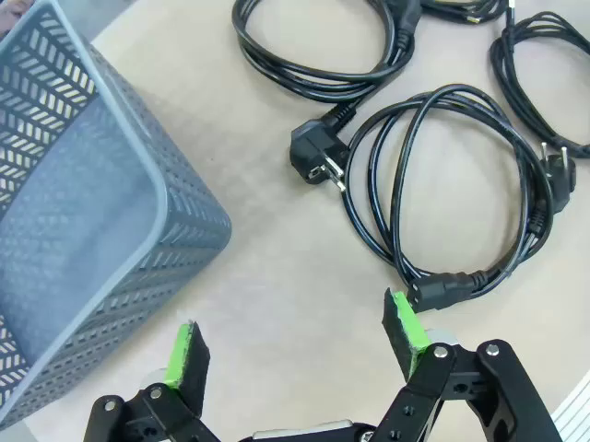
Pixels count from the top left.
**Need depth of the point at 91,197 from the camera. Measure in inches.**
10.3 in

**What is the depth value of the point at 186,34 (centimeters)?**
26.7 cm

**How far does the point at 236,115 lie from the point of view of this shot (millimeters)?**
256 mm

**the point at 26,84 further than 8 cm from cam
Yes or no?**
Yes

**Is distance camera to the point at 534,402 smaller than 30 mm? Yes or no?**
No

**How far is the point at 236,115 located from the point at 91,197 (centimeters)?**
15.0 cm

